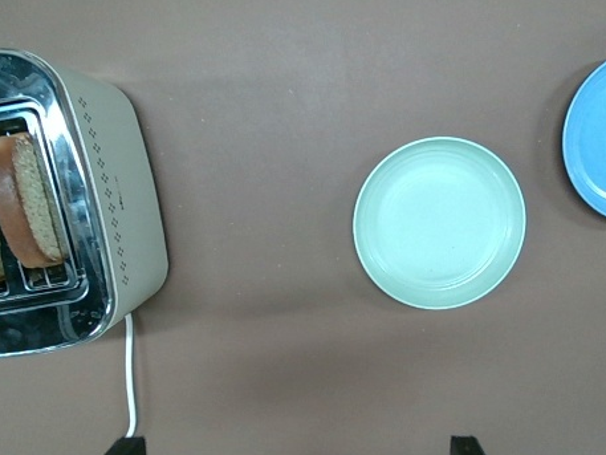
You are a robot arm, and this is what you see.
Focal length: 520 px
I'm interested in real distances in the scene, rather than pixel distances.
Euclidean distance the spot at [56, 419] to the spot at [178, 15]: 509 millimetres
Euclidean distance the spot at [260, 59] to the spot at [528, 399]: 529 millimetres
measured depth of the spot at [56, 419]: 647 millimetres
